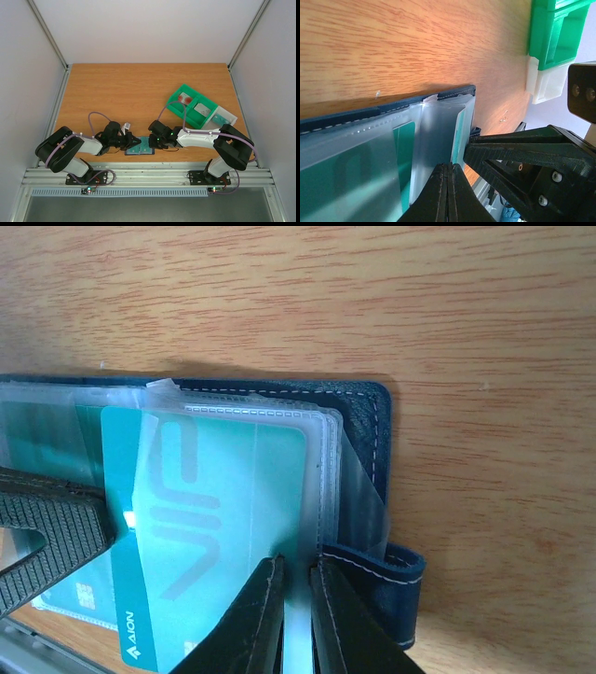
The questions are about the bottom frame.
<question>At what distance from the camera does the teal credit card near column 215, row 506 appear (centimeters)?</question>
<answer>10.0</answer>
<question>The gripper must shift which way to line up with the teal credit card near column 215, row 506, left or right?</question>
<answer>left</answer>
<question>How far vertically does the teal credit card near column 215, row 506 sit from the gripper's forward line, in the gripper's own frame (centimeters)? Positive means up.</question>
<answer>1.4</answer>
